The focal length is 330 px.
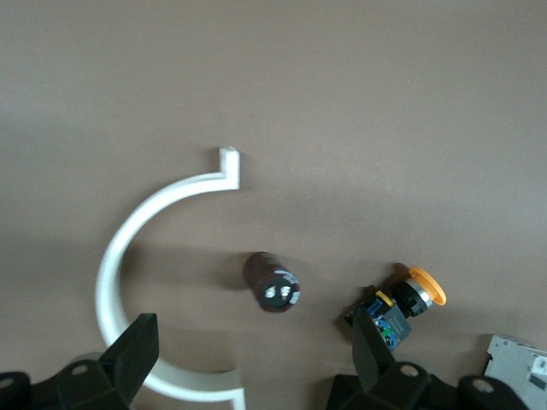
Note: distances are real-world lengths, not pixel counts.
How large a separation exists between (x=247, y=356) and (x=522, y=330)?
29.4 centimetres

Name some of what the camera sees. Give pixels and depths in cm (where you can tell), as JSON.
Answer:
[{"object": "capacitor", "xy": [273, 282], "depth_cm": 20.9}, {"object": "white C-shaped ring", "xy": [115, 256]}]

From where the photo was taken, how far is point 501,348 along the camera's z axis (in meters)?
0.33

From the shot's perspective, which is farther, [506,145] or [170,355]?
[506,145]

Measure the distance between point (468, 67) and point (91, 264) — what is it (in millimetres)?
336

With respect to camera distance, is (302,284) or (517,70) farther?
(517,70)

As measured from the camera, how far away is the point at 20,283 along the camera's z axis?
0.689 ft

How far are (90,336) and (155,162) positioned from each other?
12.8 centimetres

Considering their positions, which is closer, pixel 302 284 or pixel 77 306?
pixel 77 306

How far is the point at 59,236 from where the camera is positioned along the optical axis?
21.3cm

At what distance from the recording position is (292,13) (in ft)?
0.77

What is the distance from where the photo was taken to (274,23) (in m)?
0.23

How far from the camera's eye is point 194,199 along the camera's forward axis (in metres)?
0.23

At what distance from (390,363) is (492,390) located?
0.03 metres

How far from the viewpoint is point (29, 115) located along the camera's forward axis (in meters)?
0.20

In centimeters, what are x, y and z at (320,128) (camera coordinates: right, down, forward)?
(3.4, -6.1, 25.3)

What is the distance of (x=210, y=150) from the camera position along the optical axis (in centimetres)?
23.2

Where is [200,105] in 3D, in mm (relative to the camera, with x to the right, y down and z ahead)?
(-52, -71, 226)
